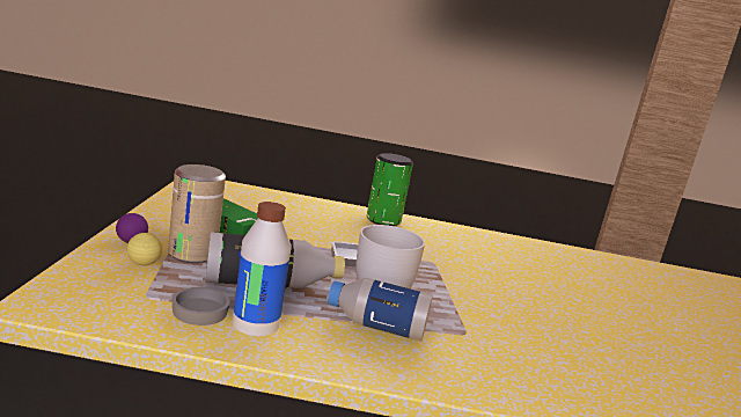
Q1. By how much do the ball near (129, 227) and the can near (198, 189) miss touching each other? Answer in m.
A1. about 0.036 metres

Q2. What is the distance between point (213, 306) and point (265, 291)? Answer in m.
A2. about 0.088 metres

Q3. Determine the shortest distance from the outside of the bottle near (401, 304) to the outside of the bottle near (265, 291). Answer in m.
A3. about 0.058 metres

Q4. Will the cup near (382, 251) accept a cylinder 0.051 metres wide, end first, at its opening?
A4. yes

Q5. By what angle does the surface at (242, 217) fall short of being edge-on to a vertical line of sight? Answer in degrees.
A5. about 89°

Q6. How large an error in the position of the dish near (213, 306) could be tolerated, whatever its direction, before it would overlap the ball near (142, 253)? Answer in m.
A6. about 0.094 metres

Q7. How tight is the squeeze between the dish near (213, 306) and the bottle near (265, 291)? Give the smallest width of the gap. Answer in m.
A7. about 0.006 metres

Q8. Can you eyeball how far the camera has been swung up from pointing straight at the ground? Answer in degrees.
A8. about 73°

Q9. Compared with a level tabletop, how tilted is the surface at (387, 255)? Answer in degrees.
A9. about 89°

